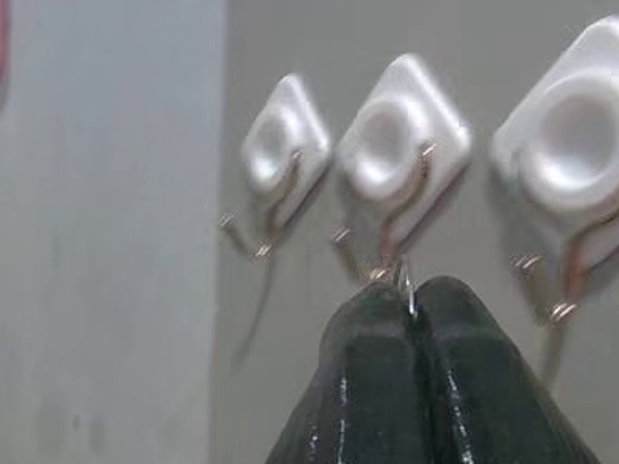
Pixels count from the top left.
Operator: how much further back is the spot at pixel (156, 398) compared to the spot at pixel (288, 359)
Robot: 9.8 centimetres
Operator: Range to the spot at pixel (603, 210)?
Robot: 13.3 centimetres
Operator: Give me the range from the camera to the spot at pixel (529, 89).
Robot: 15.2 centimetres
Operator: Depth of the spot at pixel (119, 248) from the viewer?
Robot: 37.7 centimetres
